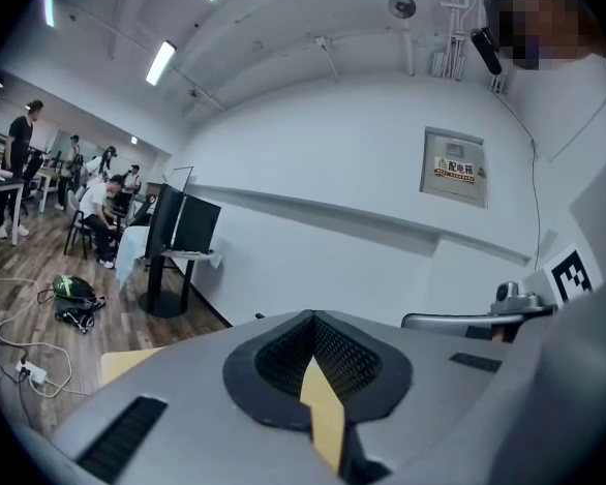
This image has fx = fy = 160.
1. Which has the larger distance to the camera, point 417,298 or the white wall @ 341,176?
the white wall @ 341,176
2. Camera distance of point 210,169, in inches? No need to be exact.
78 in
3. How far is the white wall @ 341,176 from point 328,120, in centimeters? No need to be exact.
66 cm
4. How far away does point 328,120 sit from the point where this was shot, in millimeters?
1182 mm
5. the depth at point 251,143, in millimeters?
1621 mm
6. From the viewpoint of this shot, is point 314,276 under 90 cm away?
no
